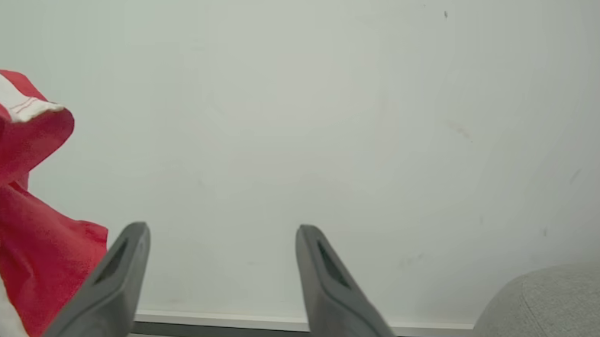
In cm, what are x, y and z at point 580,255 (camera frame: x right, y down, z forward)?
(44.0, 13.9, 65.2)

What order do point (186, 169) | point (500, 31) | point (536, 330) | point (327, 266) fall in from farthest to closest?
1. point (186, 169)
2. point (500, 31)
3. point (536, 330)
4. point (327, 266)

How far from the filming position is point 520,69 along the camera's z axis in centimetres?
58.0

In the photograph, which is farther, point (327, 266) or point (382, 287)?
point (382, 287)

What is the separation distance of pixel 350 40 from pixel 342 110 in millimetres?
101

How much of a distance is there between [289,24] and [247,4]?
0.071m

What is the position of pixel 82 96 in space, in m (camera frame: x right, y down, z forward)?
(-0.410, -0.141, 0.658)

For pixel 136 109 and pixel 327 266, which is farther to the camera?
pixel 136 109

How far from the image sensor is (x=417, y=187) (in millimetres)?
645

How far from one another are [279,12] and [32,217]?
486 mm

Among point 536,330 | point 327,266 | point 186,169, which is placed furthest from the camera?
point 186,169

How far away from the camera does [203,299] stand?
76.9 cm

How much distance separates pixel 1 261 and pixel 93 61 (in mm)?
550

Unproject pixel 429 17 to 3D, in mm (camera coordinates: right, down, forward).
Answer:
(172, -205, 571)

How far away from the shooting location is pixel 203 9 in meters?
0.595

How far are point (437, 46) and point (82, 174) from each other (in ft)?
2.211

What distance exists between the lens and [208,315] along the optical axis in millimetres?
775

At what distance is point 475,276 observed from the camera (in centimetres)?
68.4

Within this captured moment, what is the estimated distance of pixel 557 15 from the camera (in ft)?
1.822

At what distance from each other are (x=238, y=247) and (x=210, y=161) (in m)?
0.182

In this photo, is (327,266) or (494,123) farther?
(494,123)

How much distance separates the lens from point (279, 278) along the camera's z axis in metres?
0.731

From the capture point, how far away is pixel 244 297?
0.755 meters
